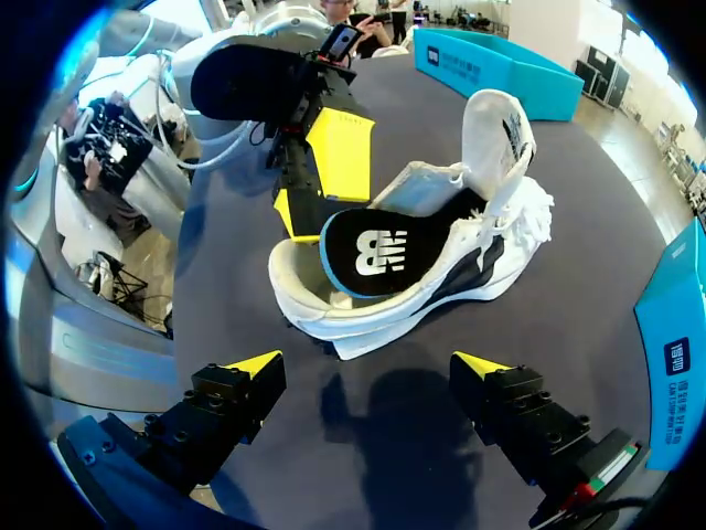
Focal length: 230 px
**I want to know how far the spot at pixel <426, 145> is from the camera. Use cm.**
31.2 cm

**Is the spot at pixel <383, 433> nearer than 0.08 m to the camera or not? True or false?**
False

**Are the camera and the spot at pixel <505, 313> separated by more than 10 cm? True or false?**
True

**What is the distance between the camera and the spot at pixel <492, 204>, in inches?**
4.5 in

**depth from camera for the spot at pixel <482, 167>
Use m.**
0.134 m

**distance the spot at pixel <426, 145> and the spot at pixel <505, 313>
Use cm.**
26.5 cm

